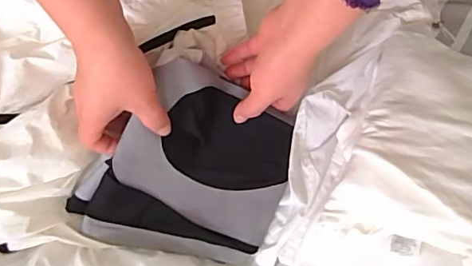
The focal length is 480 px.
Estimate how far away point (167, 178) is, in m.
0.439
